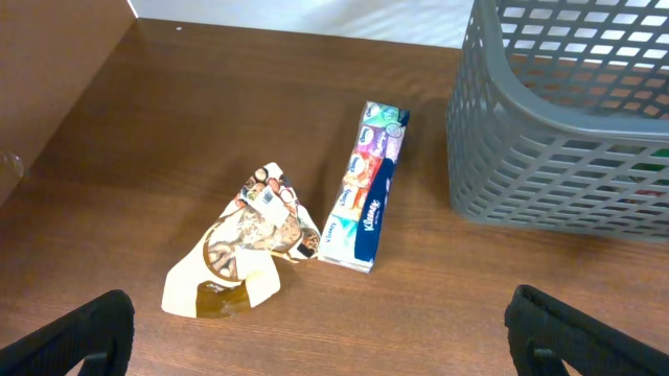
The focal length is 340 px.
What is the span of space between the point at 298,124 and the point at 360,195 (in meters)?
0.208

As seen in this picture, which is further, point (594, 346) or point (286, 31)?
point (286, 31)

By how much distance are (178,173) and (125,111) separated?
0.184 m

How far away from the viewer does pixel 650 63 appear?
49.6 cm

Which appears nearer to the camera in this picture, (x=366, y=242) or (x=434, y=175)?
(x=366, y=242)

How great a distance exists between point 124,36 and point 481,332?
86.3 cm

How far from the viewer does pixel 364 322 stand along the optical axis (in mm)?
441

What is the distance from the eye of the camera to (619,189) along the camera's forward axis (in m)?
0.344

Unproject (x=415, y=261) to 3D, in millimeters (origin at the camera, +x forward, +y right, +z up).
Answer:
(481, 113, -103)

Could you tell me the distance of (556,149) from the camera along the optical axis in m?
0.292

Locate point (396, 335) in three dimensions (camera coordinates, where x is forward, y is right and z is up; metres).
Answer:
(0.433, 0.078, -0.188)

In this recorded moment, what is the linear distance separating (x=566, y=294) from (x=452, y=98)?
1.041 ft

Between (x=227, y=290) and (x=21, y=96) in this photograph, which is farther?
(x=21, y=96)

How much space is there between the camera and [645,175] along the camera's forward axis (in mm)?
309

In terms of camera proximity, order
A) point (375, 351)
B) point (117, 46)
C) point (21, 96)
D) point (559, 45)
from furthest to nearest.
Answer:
1. point (117, 46)
2. point (21, 96)
3. point (559, 45)
4. point (375, 351)

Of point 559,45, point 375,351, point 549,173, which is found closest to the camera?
point 549,173

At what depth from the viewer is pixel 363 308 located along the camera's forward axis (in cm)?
45.0

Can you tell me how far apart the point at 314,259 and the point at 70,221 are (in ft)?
1.233

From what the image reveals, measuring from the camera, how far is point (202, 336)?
0.432 metres

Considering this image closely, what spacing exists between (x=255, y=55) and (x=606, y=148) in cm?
60.8

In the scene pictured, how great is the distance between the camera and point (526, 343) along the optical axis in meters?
0.090

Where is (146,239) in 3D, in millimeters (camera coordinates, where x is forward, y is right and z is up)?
(495, -277, -74)

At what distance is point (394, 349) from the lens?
42.6cm
